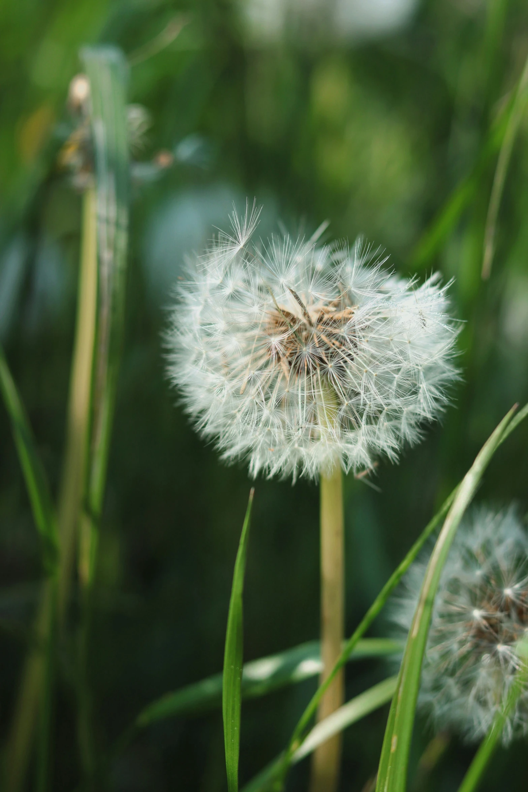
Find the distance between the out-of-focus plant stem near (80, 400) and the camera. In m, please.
Maybe 0.180 meters.
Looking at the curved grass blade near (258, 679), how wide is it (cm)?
I'd say 0.5 centimeters.
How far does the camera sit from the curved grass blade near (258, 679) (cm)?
Its depth is about 14.7 centimeters.
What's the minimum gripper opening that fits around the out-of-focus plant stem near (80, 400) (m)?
Best guess: 0.004 meters.
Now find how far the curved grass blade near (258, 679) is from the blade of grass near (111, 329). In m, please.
About 0.059 meters.
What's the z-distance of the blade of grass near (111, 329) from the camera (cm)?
That's 14.6 centimeters.
